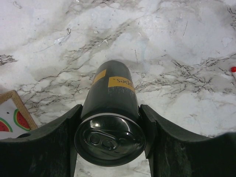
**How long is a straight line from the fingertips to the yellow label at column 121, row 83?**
It's 1.0 in.

